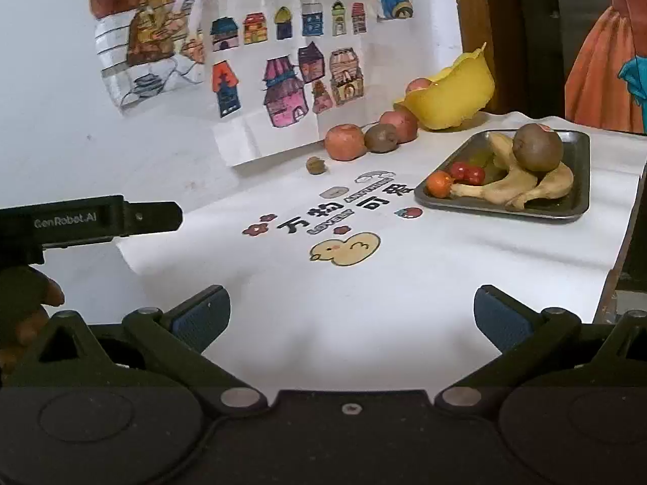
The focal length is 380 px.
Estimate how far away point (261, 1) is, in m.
0.515
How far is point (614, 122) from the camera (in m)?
0.844
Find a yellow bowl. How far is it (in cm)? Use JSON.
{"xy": [454, 97], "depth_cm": 64.2}
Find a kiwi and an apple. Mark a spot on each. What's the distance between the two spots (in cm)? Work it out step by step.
Kiwi: at (381, 137), depth ≈ 62.9 cm
Apple: at (345, 141), depth ≈ 61.2 cm
Offset in the image plane ≈ 5.9 cm
Depth offset = 62.9 - 61.2 = 1.7 cm
Total distance = sqrt(offset in the image plane^2 + depth offset^2) = sqrt(5.9^2 + 1.7^2) = 6.1 cm
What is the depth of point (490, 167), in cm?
51.3
